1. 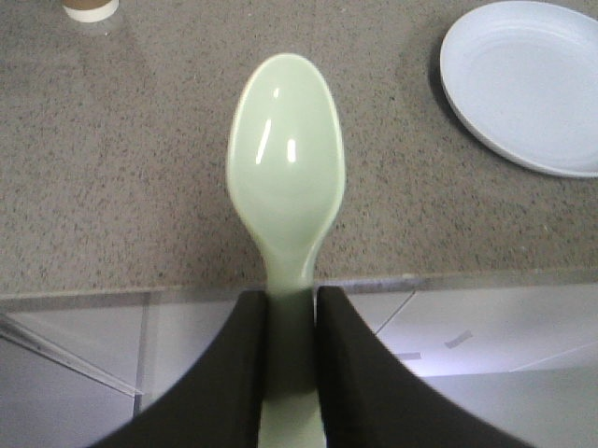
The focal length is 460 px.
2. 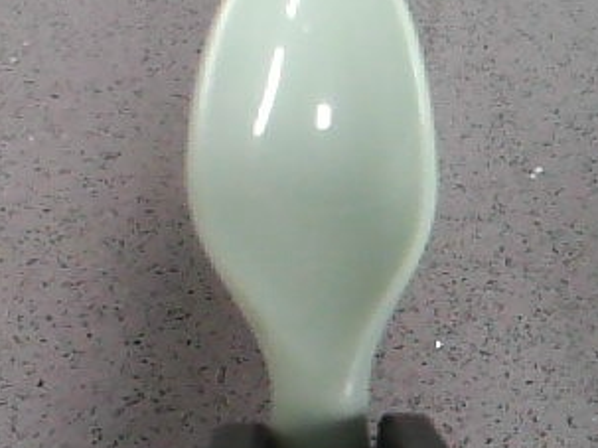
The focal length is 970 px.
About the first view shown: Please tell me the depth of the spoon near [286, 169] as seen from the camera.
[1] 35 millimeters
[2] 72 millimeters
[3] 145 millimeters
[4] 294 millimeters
3
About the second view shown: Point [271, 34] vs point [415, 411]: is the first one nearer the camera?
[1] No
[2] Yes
2
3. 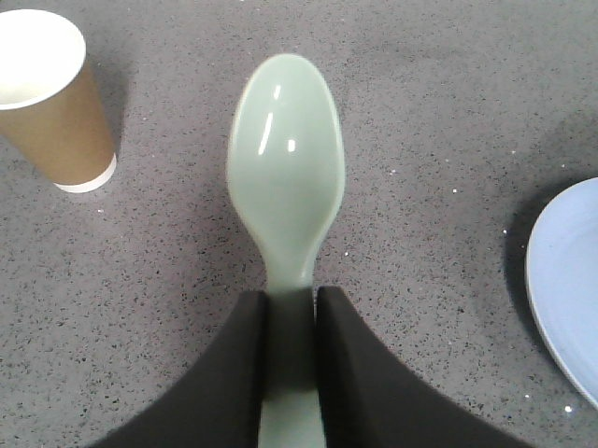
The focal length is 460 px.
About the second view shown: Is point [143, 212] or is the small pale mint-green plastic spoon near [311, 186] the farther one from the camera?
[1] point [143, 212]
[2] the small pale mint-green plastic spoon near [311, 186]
1
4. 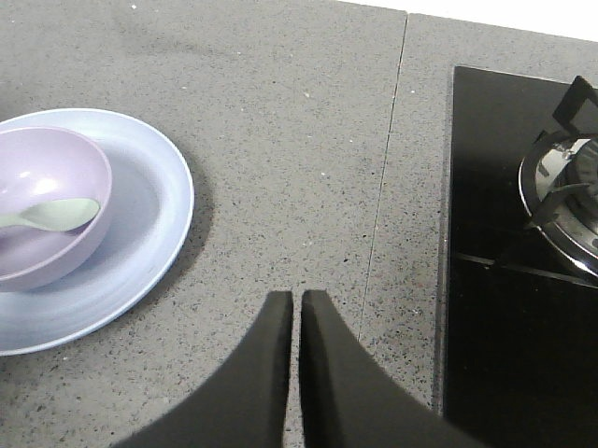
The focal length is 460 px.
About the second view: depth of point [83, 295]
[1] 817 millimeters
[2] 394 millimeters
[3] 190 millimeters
2
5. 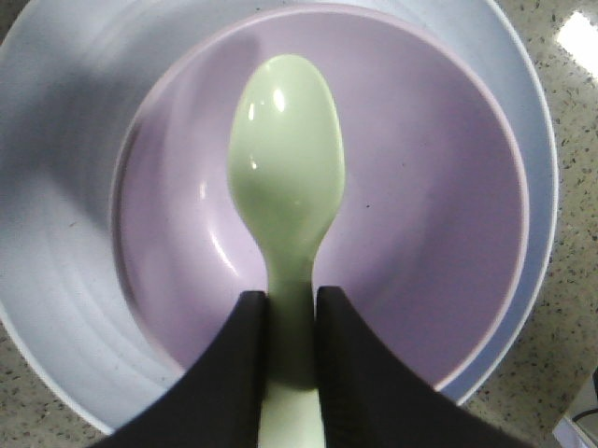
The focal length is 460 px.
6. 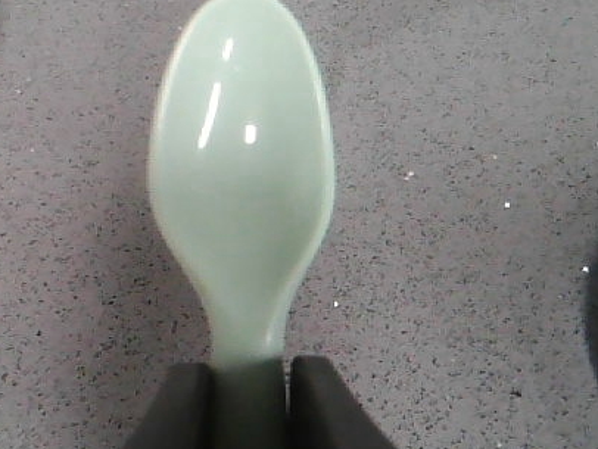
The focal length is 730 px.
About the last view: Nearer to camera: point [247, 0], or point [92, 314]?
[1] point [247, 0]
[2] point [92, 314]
1
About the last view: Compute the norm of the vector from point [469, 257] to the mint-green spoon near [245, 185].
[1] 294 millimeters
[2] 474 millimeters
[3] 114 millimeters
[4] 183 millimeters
1
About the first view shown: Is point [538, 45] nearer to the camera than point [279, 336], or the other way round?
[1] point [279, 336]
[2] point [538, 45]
1
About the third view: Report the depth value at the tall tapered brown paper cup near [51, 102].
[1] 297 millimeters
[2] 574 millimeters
1
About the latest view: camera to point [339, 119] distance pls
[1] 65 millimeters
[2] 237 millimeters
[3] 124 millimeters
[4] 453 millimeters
4
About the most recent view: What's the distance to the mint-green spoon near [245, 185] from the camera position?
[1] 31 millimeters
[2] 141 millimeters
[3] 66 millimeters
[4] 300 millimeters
2
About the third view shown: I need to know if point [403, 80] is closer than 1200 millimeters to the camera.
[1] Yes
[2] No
1
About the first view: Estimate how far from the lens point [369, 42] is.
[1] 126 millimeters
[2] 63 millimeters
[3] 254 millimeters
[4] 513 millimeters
4
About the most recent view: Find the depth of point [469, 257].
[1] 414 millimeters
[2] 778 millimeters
1
